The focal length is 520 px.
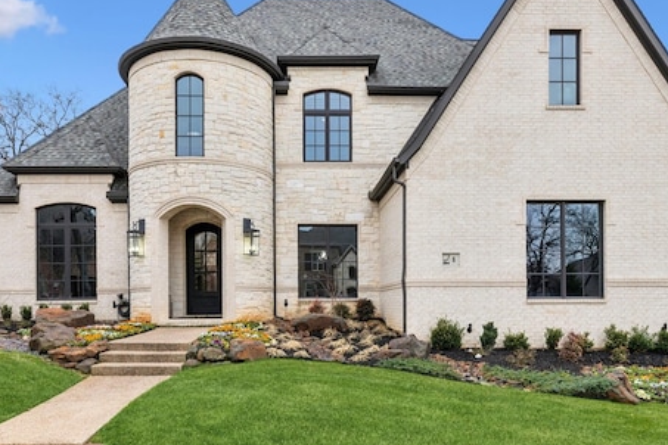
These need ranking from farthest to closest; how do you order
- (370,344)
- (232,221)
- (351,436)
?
(232,221) > (370,344) > (351,436)

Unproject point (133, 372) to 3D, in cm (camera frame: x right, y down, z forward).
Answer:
(-384, 285, 1025)

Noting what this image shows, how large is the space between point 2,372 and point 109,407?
9.32ft

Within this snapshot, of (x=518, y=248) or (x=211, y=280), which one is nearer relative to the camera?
(x=518, y=248)

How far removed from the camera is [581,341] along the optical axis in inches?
466

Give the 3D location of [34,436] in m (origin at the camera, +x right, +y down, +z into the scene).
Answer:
(-3.49, 2.49, 6.30)

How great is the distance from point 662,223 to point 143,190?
13.0m

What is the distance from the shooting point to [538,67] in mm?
12315

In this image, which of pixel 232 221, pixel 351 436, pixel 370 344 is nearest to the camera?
pixel 351 436

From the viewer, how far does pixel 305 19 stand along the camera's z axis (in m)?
18.4

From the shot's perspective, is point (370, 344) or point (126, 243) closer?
point (370, 344)

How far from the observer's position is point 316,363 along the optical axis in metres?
9.97

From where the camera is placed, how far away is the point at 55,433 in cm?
642

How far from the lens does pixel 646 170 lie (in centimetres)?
1224

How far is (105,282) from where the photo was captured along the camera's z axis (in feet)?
51.4

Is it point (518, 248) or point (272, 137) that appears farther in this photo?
point (272, 137)

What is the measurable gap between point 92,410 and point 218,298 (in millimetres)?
8182

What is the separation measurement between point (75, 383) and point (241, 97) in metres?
8.03

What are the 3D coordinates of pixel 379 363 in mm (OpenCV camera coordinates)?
(877, 2671, 10108)

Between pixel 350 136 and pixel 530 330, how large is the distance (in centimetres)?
746

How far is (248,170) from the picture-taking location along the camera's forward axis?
14322 mm

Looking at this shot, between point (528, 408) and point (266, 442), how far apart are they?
12.5 ft

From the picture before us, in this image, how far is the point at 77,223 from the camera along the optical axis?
15.9 metres
